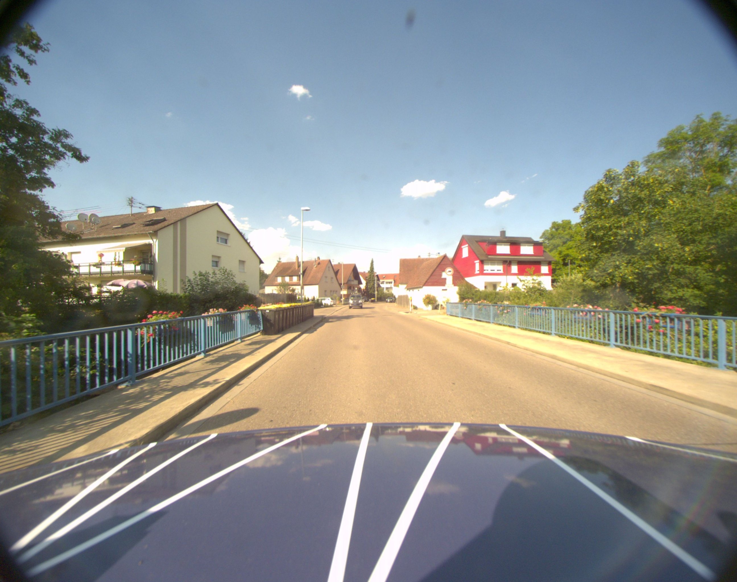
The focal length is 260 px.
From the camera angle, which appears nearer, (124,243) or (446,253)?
(124,243)

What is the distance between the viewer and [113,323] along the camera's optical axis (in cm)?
1196

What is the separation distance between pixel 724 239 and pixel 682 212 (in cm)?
230

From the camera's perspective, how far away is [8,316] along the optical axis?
7.88m

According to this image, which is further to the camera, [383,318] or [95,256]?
[95,256]

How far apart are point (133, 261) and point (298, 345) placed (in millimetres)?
19561

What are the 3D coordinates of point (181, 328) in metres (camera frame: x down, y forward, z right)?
(0.74, 5.61, -4.08)

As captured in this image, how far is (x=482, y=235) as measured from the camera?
38098 mm

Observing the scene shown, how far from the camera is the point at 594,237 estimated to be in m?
13.0

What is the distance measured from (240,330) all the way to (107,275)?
69.8 feet

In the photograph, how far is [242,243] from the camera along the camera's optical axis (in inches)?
1169

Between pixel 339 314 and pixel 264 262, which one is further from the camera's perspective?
pixel 264 262

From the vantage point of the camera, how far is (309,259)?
187ft

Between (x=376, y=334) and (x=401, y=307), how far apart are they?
2589cm

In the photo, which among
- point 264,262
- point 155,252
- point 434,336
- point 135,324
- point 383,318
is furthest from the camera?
point 264,262

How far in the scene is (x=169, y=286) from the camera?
71.3 feet

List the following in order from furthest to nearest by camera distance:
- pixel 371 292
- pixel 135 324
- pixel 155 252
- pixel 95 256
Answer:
pixel 371 292 → pixel 95 256 → pixel 155 252 → pixel 135 324

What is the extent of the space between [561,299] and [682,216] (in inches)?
289

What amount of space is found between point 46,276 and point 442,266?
106 feet

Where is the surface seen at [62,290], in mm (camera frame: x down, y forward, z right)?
(-188, 13634, -16201)

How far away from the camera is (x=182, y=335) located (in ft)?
18.5

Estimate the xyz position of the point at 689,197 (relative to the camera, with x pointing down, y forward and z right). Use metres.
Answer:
(-4.91, 13.24, 16.34)

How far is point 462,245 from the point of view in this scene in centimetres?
3887
